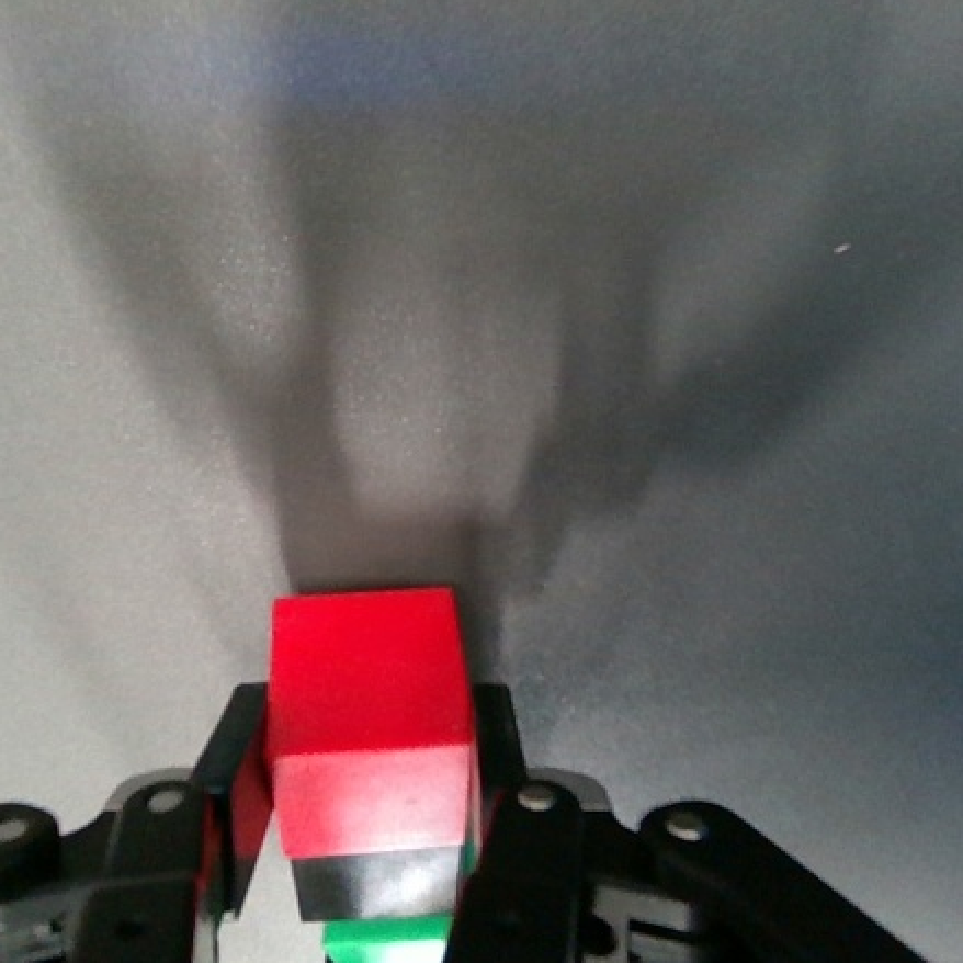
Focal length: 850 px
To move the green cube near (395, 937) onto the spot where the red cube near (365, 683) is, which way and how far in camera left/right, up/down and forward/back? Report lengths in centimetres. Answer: Left by 0.5 cm, up by 6.8 cm and back by 4.0 cm.
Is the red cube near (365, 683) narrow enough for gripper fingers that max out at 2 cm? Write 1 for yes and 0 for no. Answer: 0
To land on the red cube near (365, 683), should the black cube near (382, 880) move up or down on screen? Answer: Up.
